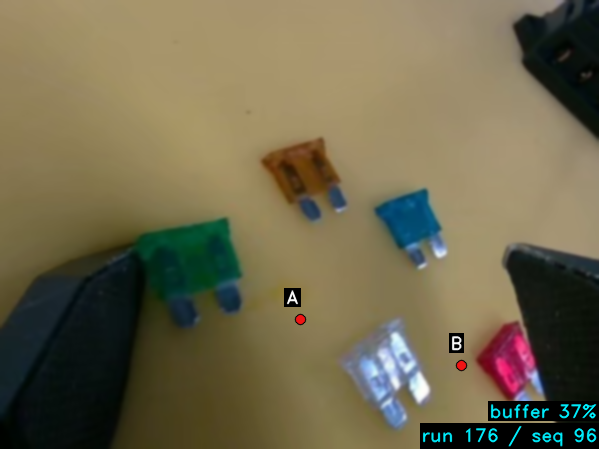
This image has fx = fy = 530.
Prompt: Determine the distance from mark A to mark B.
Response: 1.7 inches.

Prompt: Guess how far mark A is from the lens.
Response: 4.3 inches.

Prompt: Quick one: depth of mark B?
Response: 5.0 inches.

